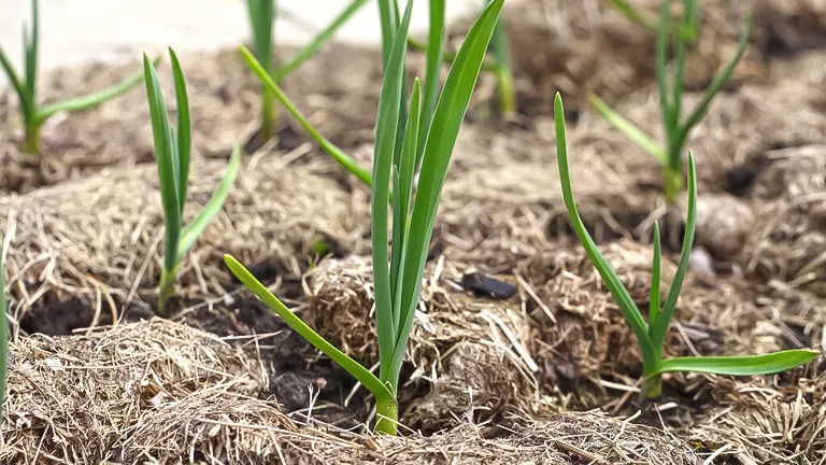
is the point at (95, 201) nearer to camera compared to the clump of green shoots at (664, 311)
(A) Yes (B) No

B

What's the 3D distance the curved green leaf at (595, 252) to the clump of green shoots at (664, 311)?
(A) 5.4 centimeters (B) 10.8 centimeters

A

For the point at (300, 197) and the curved green leaf at (595, 252), whose distance to the camera is larger?
(A) the point at (300, 197) (B) the curved green leaf at (595, 252)

A

For this image, determine the depth of the point at (742, 230).
(A) 90.3 centimeters (B) 824.6 centimeters (C) 188.7 centimeters (D) 394.5 centimeters

A

Does the point at (47, 287) fall at a range of less than 200 centimeters from the camera?
(A) Yes (B) No

A

